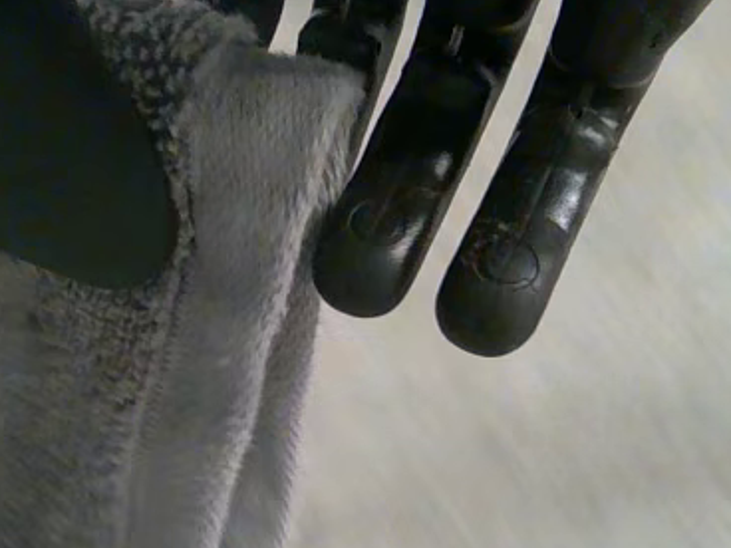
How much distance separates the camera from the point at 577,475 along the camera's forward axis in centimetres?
55.0

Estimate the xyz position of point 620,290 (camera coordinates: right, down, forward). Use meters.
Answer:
(0.179, 0.013, 0.587)

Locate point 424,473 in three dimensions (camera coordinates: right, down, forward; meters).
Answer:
(0.040, 0.139, 0.547)

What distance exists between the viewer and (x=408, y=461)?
549 millimetres

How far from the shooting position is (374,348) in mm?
565

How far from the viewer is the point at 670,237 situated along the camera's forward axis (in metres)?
0.598

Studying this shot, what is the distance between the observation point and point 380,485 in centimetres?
54.5

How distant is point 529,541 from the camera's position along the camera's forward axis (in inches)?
21.16

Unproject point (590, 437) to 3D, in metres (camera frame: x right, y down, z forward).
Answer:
(0.153, 0.114, 0.557)

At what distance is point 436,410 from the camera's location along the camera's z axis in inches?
21.90

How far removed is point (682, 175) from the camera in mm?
607

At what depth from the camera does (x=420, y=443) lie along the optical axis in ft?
1.808
